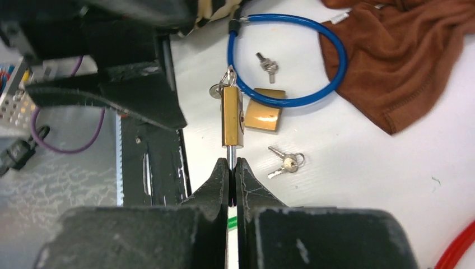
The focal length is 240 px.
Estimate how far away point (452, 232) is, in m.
0.257
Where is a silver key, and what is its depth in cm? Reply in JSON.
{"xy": [269, 65], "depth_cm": 40.2}
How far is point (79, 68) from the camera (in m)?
0.566
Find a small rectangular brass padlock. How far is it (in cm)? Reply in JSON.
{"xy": [231, 101], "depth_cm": 12.7}
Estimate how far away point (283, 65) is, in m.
0.399
